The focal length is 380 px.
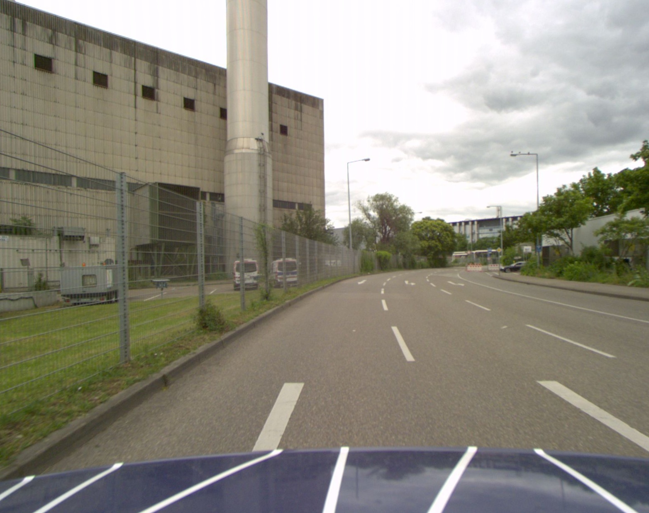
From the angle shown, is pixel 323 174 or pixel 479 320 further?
pixel 323 174

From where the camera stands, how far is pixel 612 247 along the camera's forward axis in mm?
23271

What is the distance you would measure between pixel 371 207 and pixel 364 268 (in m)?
29.9

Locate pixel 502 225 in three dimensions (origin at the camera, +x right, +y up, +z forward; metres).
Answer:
(31.33, 5.39, 64.23)

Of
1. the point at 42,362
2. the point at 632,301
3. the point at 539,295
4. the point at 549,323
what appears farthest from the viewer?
the point at 539,295

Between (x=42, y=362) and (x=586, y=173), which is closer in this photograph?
(x=42, y=362)

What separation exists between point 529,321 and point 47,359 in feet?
36.8

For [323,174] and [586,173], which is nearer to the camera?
[586,173]

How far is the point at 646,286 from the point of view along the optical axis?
17.4 meters

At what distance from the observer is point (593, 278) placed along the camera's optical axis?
22526mm

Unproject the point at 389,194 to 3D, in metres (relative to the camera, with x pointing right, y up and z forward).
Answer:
(12.76, 11.90, 71.77)

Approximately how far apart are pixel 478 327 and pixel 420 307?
4.11 metres

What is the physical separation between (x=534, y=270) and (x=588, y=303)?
72.0ft

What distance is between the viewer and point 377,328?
30.1 feet

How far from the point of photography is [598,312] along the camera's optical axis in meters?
11.4

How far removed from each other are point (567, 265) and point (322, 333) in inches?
1033

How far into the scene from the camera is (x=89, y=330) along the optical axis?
1219cm

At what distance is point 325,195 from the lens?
215 feet

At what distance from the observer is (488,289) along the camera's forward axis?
20.9 metres

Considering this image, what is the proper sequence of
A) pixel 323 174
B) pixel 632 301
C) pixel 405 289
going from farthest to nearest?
pixel 323 174
pixel 405 289
pixel 632 301

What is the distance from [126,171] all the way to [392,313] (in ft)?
144

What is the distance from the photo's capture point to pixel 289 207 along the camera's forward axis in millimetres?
60825

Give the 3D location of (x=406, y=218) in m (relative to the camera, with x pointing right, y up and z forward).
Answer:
(15.68, 7.09, 70.23)
